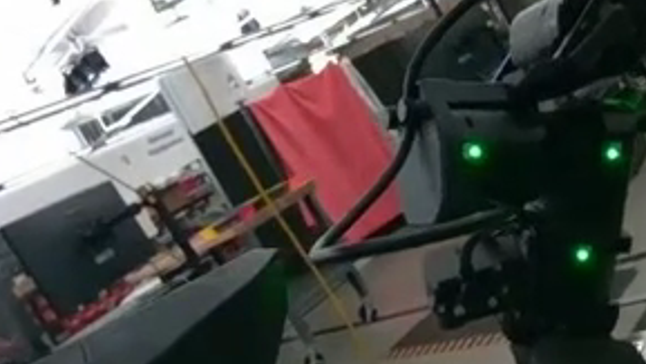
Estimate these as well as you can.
Find out if the spot at <155, 77> is farther than 3 metres from the camera
Answer in JSON. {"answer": true}
dist the spot at <121, 18> to the spot at <128, 85>? Give it in meters. Answer in JSON. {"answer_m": 0.46}
What's the camera depth reading for the spot at <121, 18>? Give it in meters. Answer in JSON. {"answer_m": 4.99}
Estimate depth: the spot at <249, 342>. Give it in meters. Answer in JSON. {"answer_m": 0.10}
Compare the spot at <642, 244> with the spot at <128, 85>: which one is closer to the camera? Answer in JSON. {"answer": "spot at <642, 244>"}
Calculate the distance from the spot at <155, 77> to the spot at <642, 244>. Give it in meters. Answer in JSON. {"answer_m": 3.23}
Next: the spot at <95, 284> or the spot at <121, 150>, which is closer to the camera? Answer in JSON. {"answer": "spot at <95, 284>"}
Measure the straight-line distance from the spot at <249, 342> to the spot at <121, 150>. Give it in meters. Answer in JSON. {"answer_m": 4.96}
